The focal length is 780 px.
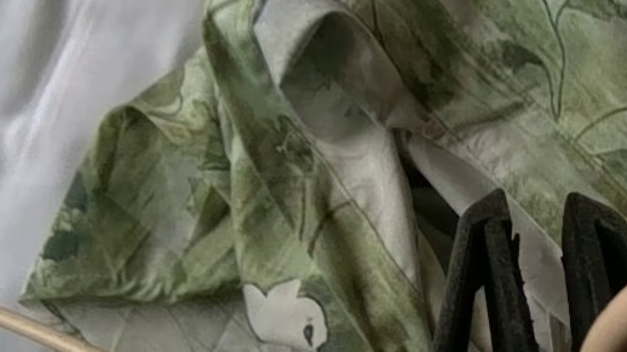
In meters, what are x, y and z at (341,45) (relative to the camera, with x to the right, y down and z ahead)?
(0.011, -0.043, 0.270)

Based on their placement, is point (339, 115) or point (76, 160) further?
point (76, 160)

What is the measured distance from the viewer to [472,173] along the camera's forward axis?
28.8 centimetres

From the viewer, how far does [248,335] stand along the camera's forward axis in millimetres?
369

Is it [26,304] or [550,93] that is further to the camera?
[26,304]

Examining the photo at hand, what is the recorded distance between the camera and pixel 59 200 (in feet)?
1.259

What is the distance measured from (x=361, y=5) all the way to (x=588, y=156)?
9.6 centimetres

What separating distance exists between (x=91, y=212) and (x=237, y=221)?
0.075 metres

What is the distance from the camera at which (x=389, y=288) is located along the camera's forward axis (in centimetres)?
28.4

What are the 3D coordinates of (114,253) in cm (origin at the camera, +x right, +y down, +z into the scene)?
(-8.5, 3.5, 36.9)

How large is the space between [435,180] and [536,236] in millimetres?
43

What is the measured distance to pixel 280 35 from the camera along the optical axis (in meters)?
0.272

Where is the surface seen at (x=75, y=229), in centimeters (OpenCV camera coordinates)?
(-10.1, 2.4, 36.9)

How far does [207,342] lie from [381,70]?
0.542 ft

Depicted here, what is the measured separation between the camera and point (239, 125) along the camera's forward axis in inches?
12.53

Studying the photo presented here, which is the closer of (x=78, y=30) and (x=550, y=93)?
(x=550, y=93)

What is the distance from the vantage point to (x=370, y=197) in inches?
11.67

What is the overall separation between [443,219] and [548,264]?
44 mm

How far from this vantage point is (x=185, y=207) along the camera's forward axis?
14.31 inches

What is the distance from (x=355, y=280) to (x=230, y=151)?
7.7cm

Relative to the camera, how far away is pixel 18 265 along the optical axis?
39.1 cm
